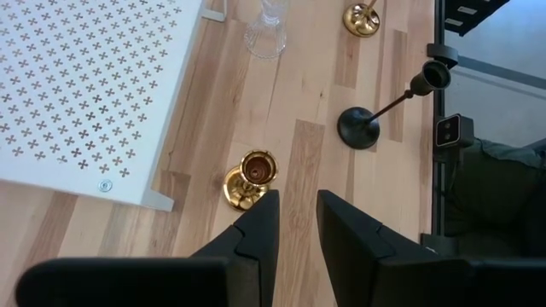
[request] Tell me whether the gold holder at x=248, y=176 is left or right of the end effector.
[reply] left
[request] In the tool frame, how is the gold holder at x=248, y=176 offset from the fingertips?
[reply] 33 millimetres to the left, then 42 millimetres down, then 123 millimetres forward
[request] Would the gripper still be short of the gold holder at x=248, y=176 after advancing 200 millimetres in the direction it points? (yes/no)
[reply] no
